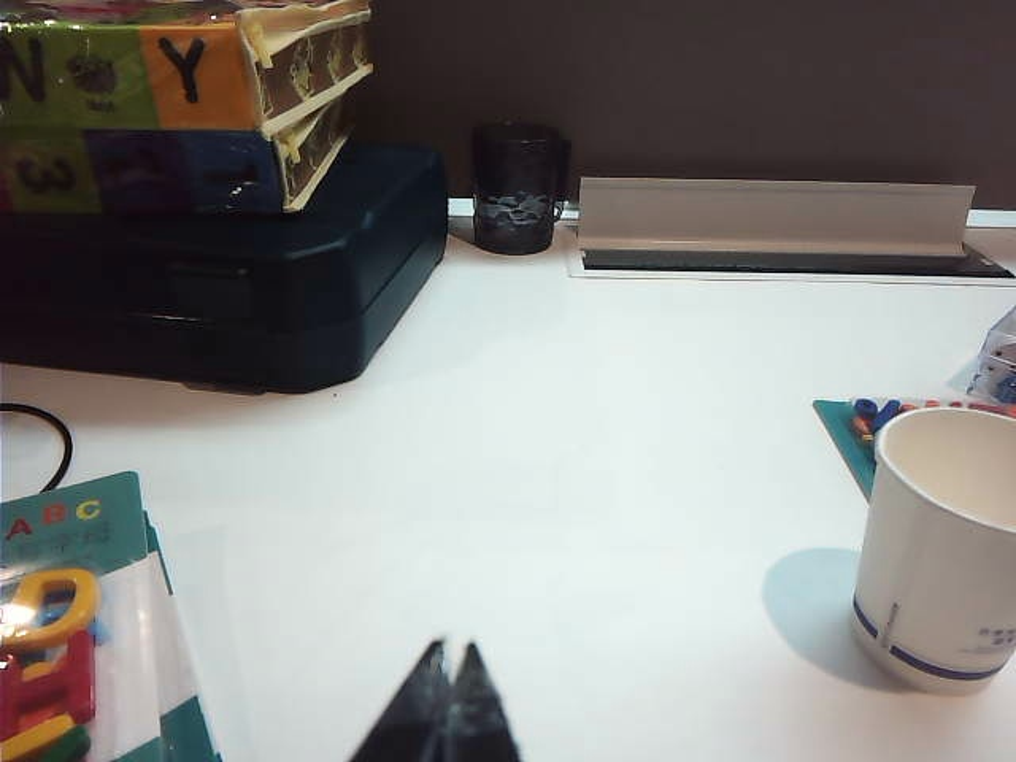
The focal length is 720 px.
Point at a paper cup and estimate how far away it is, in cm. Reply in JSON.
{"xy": [937, 575], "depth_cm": 23.7}
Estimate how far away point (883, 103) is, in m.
0.663
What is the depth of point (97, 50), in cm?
36.9
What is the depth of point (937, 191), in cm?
67.6
